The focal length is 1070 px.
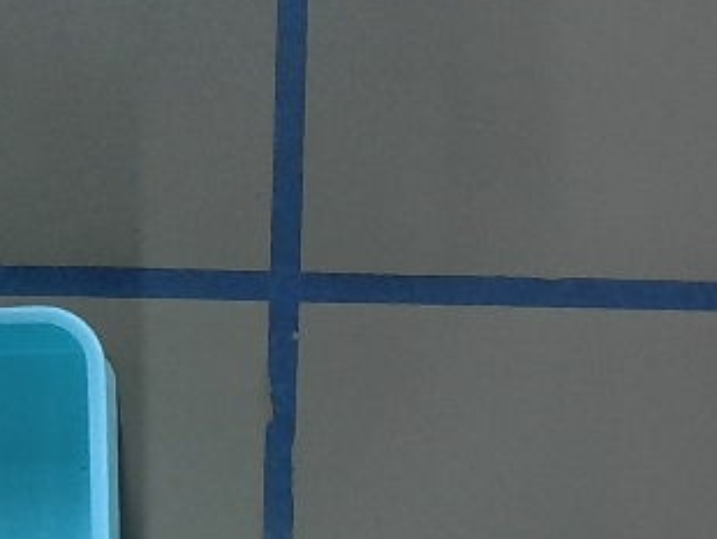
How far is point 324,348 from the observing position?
368 mm

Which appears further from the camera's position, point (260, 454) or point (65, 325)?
point (260, 454)

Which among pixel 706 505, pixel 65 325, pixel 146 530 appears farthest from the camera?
pixel 706 505

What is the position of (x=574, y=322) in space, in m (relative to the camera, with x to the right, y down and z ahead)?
(0.075, 0.019, 0.379)

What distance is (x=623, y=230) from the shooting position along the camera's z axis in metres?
0.38

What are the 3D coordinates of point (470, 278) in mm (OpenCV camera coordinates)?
(39, 3, 376)

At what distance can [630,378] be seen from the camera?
0.38 m

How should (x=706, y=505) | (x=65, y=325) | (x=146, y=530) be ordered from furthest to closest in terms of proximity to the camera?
1. (x=706, y=505)
2. (x=146, y=530)
3. (x=65, y=325)

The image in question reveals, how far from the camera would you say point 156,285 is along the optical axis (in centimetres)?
36.3

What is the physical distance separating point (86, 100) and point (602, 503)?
226 millimetres

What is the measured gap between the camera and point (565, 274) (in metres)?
0.38

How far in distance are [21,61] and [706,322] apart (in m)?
0.25

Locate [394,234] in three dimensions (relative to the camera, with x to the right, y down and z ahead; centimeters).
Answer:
(1.2, -1.2, 37.4)

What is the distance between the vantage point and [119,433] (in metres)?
0.36

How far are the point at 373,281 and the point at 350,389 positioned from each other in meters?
0.04

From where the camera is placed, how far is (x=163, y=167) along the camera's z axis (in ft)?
1.20

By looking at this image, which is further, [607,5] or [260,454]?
[607,5]

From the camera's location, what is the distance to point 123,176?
0.36 m

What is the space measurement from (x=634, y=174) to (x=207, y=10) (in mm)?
159

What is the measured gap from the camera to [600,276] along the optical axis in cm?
38.2

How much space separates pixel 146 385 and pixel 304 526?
73mm

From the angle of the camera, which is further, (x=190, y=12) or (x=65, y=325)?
(x=190, y=12)

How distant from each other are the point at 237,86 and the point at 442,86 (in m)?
0.07
